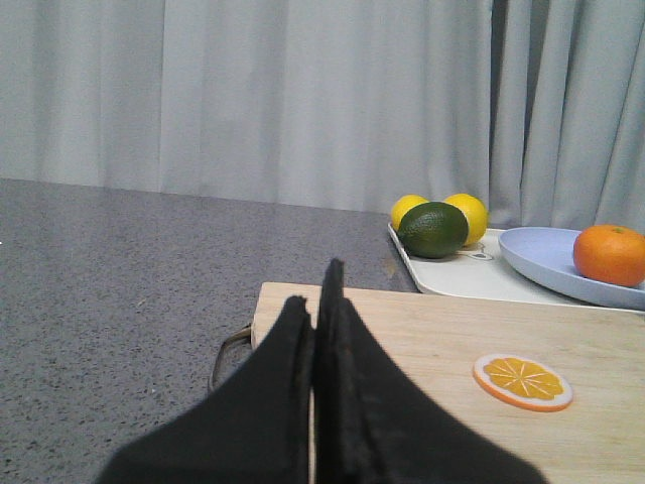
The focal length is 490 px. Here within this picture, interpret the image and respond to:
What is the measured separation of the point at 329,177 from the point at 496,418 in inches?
21.47

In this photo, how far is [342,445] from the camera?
6.9 cm

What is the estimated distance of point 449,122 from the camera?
767mm

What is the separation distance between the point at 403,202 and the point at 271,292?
297 mm

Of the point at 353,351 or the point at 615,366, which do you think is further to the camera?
the point at 615,366

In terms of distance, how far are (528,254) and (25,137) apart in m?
0.73

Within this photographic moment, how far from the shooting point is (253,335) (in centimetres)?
34.2

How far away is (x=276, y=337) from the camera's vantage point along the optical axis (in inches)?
3.87

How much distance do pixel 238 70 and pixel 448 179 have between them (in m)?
0.37

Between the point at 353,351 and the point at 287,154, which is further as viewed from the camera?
the point at 287,154

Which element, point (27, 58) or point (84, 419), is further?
point (27, 58)

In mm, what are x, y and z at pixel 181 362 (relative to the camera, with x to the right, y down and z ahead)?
(-91, 92, 319)

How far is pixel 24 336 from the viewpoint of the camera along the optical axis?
33.3 centimetres

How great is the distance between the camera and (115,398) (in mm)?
278

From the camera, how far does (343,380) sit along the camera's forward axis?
0.08 m

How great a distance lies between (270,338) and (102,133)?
28.78 inches

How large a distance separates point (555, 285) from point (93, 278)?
43.3 cm

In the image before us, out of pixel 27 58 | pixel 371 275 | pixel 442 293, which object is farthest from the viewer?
pixel 27 58

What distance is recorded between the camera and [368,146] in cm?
77.2

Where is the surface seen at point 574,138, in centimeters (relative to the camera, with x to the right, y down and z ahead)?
(39.5, -12.7, 78.1)

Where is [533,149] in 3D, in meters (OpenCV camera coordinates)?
(0.332, -0.110, 0.785)

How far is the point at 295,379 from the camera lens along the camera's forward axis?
83mm

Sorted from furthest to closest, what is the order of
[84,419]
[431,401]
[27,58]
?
[27,58] > [84,419] > [431,401]
